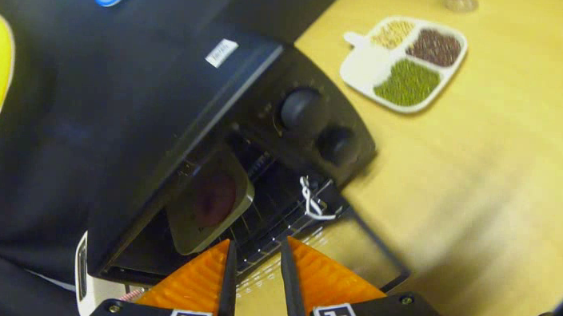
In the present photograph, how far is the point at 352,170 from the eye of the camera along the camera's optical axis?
0.258 meters

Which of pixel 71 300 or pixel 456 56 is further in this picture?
pixel 71 300

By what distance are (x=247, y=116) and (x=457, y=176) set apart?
21.3 cm

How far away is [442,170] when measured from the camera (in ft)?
0.747

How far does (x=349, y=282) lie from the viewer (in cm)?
9.5

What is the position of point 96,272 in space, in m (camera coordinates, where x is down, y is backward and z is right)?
(0.144, -0.192, -0.186)

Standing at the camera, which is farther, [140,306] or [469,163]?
[469,163]

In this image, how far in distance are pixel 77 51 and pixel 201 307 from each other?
1.789 ft

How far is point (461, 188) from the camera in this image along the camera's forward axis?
207 millimetres

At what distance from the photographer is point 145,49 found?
1.343 feet

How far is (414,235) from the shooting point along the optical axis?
219 millimetres

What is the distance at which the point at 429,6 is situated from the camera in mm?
309

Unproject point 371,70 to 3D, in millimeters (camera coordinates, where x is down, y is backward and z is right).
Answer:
(-138, -333, 133)

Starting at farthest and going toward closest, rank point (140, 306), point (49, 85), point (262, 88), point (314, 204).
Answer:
point (49, 85) → point (314, 204) → point (262, 88) → point (140, 306)

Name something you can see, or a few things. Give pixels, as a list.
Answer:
- plate (208,203)
- wire rack (280,215)

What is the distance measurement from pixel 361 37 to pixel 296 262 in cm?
40.3

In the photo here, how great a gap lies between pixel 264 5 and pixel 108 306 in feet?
1.897

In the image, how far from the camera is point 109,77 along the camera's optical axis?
1.339 ft
